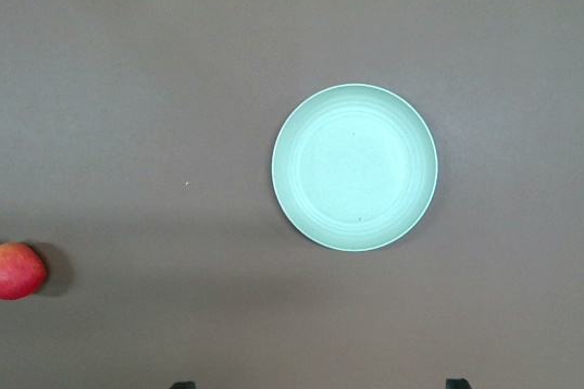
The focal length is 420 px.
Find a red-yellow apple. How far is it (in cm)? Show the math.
Location: (17, 272)
Edges: (23, 243), (23, 297)
Size in the image = 297 − 243 = 54 px
Physical size ≈ 7.3 cm
Distance from the camera = focal length × physical size ÷ size in the image = 420 × 7.3 ÷ 54 = 56.8 cm
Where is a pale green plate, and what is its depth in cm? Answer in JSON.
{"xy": [355, 165], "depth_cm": 59.0}
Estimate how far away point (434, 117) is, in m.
0.58
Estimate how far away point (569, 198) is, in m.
0.60
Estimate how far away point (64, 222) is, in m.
0.60
